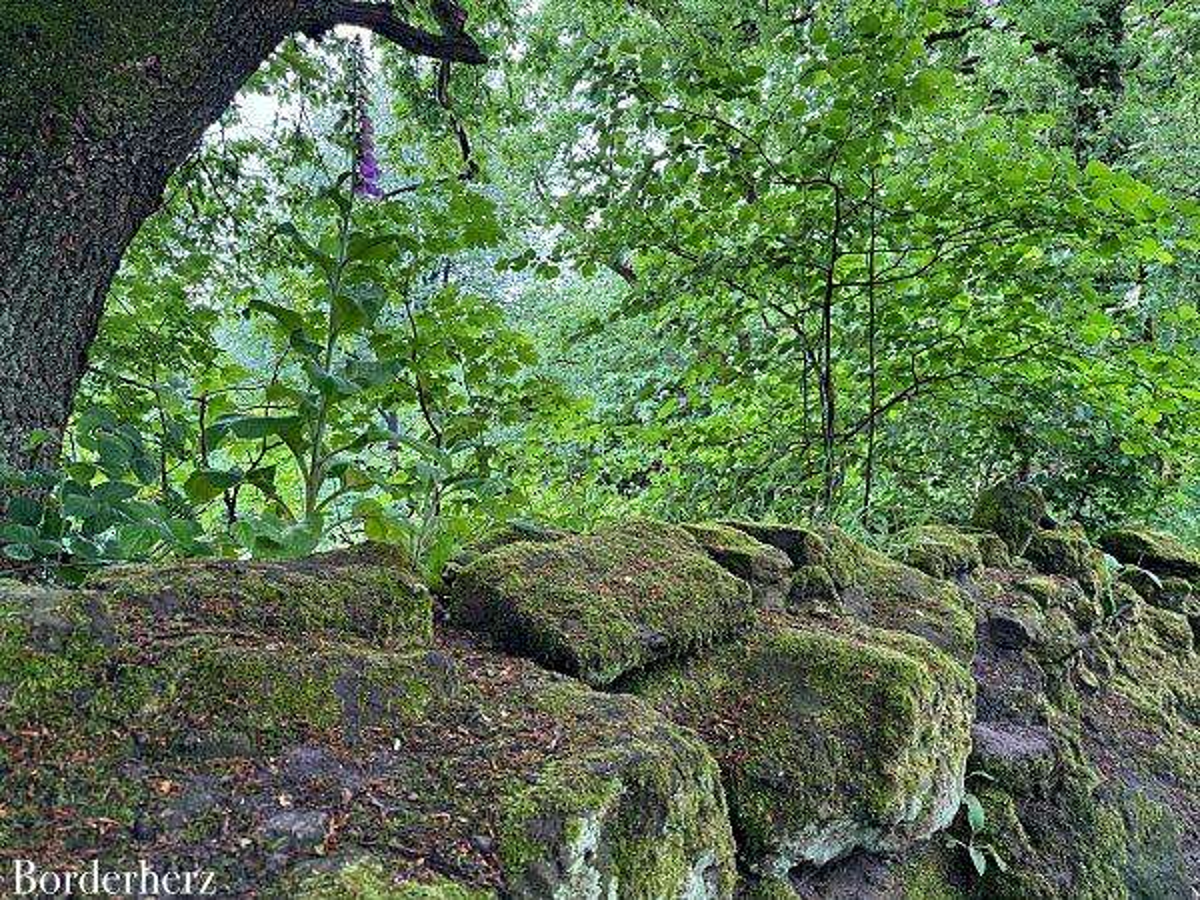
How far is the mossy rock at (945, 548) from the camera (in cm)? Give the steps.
Opposite edges: (898, 554), (982, 554)
Physical span ≈ 34.9 cm
Span in the image = 982 − 898 = 84 px
Focal length ≈ 800 px
Depth = focal length × physical span ÷ span in the image = 800 × 34.9 ÷ 84 = 332.4 cm
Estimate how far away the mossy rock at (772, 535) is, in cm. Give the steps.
Opposite edges: (726, 522), (827, 561)
Physical span ≈ 35.3 cm
Span in the image = √((827 − 726)² + (561 − 522)²) = 108 px
Depth = focal length × physical span ÷ span in the image = 800 × 35.3 ÷ 108 = 261.5 cm
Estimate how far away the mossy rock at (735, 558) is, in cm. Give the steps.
Opposite edges: (702, 522), (784, 606)
Physical span ≈ 34.3 cm
Span in the image = √((784 − 702)² + (606 − 522)²) = 117 px
Depth = focal length × physical span ÷ span in the image = 800 × 34.3 ÷ 117 = 234.5 cm
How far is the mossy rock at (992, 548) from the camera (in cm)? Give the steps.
Opposite edges: (975, 532), (1010, 565)
Physical span ≈ 21.9 cm
Span in the image = √((1010 − 975)² + (565 − 532)²) = 48 px
Depth = focal length × physical span ÷ span in the image = 800 × 21.9 ÷ 48 = 365.0 cm
